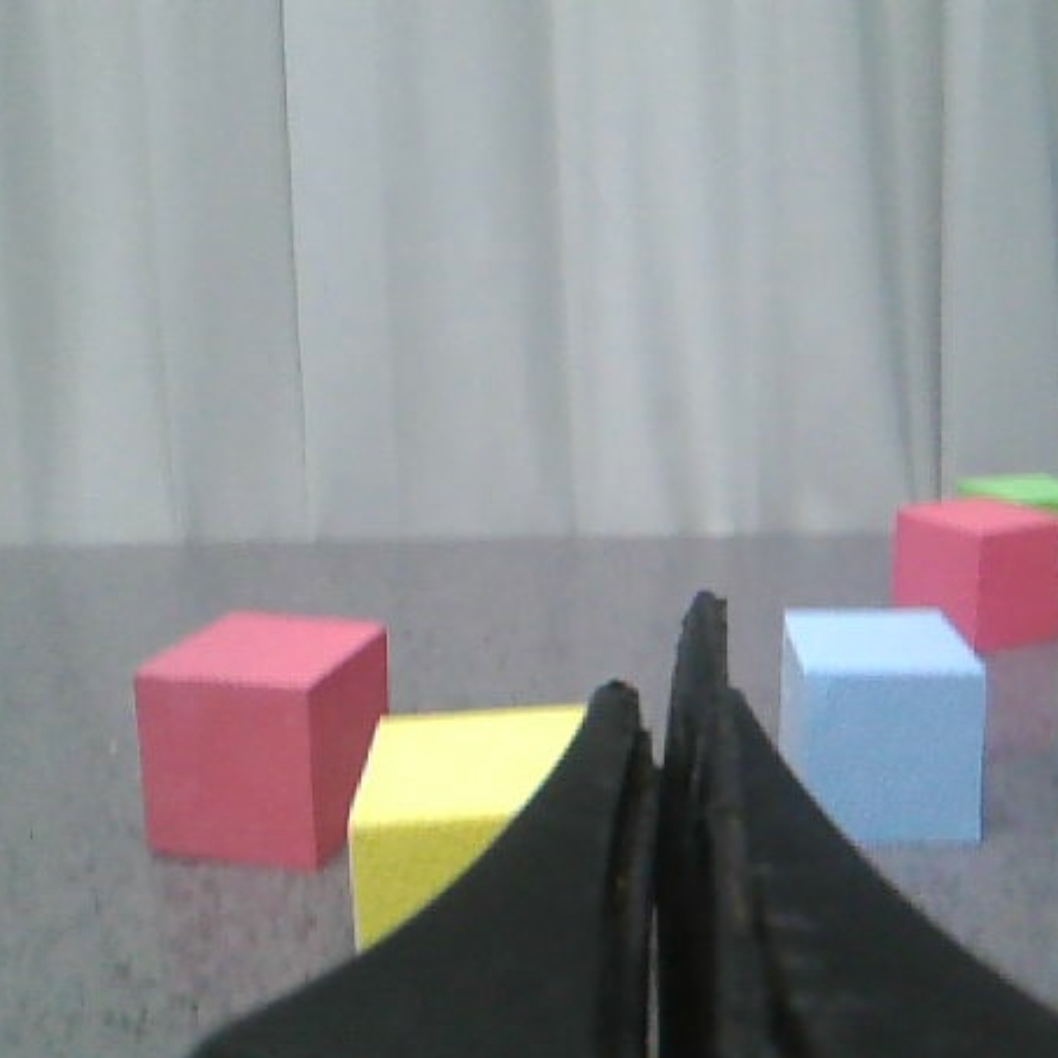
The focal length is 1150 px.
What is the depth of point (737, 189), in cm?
75.0
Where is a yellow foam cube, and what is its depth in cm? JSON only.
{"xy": [448, 779], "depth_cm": 29.0}
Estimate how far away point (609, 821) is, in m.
0.085
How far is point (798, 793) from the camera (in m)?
0.091
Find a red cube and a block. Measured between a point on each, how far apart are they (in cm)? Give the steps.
Red cube: pixel (975, 558), depth ≈ 55.0 cm
Block: pixel (255, 711), depth ≈ 35.7 cm
Gap in the image plane ≈ 27.6 cm
Depth gap = 55.0 − 35.7 = 19.3 cm
Total distance = √(gap in the image plane² + depth gap²) = √(27.6² + 19.3²) = 33.7 cm
